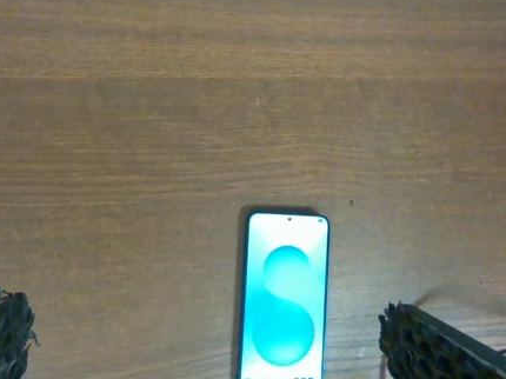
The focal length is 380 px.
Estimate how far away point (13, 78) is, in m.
0.307
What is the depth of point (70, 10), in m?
0.319
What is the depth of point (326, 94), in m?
0.360
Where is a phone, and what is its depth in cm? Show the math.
Position in the image: (286, 256)
Endpoints: (242, 303), (325, 307)
Size in the image = √((325 - 242)² + (307 - 303)²) = 83 px
Actual size ≈ 7.4 cm
Distance from the camera = focal length × actual size / size in the image = 380 × 7.4 / 83 = 33.9 cm
